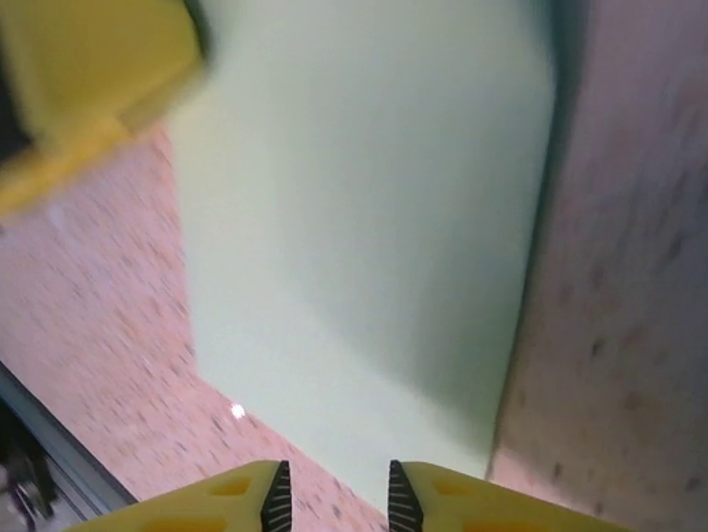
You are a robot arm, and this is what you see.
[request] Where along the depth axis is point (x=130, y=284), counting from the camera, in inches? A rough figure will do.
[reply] 7
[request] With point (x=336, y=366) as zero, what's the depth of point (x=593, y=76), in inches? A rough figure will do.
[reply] -2
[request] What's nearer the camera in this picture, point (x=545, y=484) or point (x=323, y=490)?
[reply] point (x=545, y=484)
